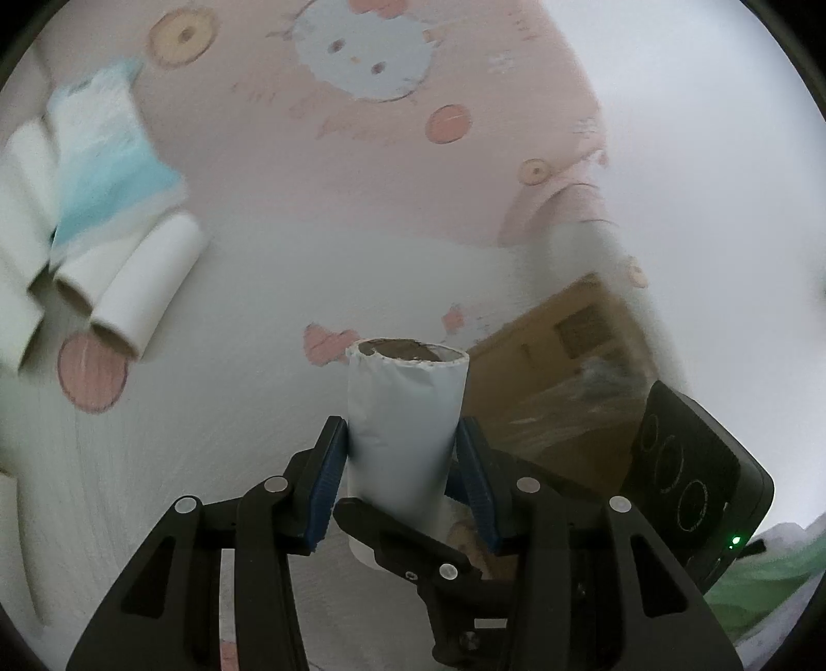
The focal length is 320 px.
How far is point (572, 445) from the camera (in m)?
0.20
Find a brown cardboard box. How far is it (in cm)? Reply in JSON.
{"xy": [557, 387], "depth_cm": 20.9}
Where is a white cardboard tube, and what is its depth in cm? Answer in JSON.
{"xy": [402, 399], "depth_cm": 10.4}
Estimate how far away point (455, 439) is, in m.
0.12
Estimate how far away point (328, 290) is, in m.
0.30
